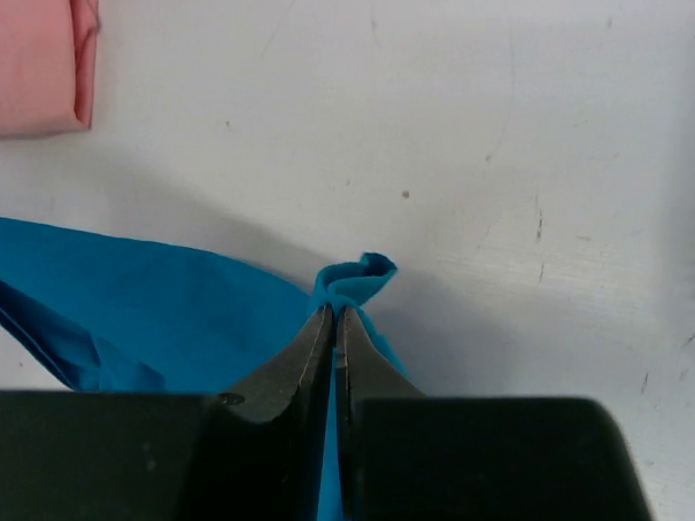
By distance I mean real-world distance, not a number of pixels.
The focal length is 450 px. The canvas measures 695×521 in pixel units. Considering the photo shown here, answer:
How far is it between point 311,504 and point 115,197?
0.530 meters

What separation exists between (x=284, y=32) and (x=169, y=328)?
12.01 inches

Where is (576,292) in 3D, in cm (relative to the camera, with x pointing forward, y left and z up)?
(33.3, -17.2, -2.4)

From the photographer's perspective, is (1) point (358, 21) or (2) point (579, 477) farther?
(1) point (358, 21)

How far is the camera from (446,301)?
370mm

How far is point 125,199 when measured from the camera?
516 millimetres

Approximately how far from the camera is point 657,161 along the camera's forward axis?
0.318 m

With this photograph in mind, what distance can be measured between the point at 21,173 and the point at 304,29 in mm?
428

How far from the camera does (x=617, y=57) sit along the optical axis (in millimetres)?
333

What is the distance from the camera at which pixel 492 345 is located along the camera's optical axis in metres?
0.354

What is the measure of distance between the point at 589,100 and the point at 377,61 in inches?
7.16

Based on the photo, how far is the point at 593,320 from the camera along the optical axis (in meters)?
0.327

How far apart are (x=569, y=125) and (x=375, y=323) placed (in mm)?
222

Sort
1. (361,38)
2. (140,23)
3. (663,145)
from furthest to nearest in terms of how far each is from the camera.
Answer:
1. (140,23)
2. (361,38)
3. (663,145)

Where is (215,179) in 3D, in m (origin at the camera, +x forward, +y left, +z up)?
(0.469, 0.137, 0.084)

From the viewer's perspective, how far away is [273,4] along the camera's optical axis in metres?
0.455

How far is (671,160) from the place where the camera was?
315 mm

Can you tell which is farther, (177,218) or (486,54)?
(177,218)

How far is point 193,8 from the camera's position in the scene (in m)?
0.496

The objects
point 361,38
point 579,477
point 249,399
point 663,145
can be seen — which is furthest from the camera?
point 361,38

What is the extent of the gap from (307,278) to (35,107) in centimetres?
40.5

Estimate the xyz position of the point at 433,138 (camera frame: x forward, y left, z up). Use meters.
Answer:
(0.383, -0.073, 0.104)

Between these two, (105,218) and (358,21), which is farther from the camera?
(105,218)
